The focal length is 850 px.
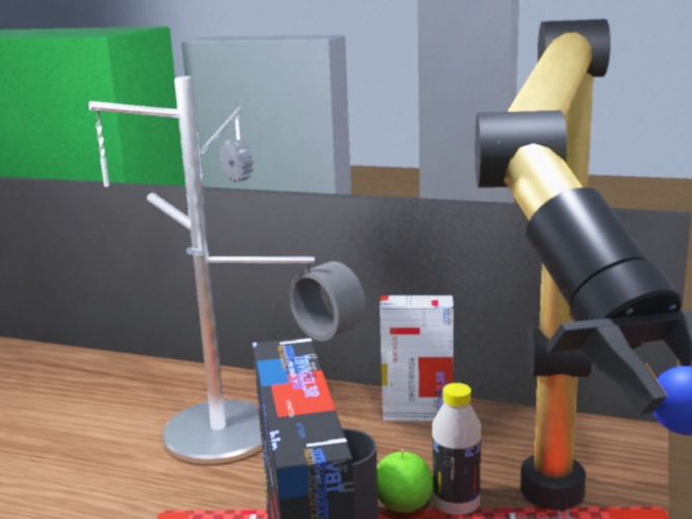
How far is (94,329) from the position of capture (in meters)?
1.65

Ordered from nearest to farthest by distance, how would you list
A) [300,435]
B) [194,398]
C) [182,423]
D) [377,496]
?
[300,435] → [377,496] → [182,423] → [194,398]

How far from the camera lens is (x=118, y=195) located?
59.98 inches

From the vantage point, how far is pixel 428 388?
3.802 ft

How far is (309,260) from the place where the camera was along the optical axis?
104.7cm

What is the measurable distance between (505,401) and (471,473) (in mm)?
457

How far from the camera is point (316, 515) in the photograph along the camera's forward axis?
57.0cm

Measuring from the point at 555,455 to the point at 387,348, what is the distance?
0.27 metres

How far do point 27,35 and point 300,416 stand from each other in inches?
59.16

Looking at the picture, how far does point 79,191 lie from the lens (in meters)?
1.55

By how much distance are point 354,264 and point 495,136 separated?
2.663 feet

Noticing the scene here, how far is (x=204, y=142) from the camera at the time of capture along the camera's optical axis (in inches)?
89.36

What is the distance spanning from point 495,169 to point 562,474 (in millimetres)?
497

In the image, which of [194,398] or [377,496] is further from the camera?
[194,398]

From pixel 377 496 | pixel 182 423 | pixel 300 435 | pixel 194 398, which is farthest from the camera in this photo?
pixel 194 398

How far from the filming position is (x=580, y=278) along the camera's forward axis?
0.54 m

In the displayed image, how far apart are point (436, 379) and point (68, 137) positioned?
1053 millimetres

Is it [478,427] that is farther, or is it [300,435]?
[478,427]

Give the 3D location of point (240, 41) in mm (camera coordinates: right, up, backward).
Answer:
(-266, 548, -2142)

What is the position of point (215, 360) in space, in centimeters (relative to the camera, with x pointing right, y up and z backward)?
(-17.1, -13.3, -111.7)

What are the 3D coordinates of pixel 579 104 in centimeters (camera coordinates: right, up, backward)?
(22.9, 15.2, -84.1)

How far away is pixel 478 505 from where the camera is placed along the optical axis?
38.98 inches
